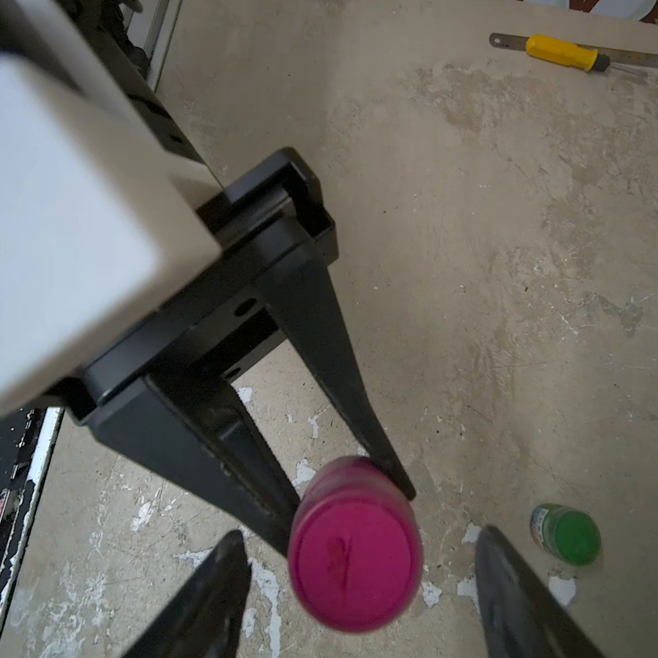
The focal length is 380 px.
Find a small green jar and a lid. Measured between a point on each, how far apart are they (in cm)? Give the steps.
Small green jar: at (568, 533), depth ≈ 25.6 cm
Lid: at (356, 561), depth ≈ 9.0 cm
Gap across the image ≈ 16.1 cm
Depth gap = 25.6 - 9.0 = 16.6 cm
Straight-line distance = sqrt(gap across the image^2 + depth gap^2) = sqrt(16.1^2 + 16.6^2) = 23.1 cm
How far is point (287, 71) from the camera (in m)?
0.382
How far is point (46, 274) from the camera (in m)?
0.035
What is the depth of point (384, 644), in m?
0.260
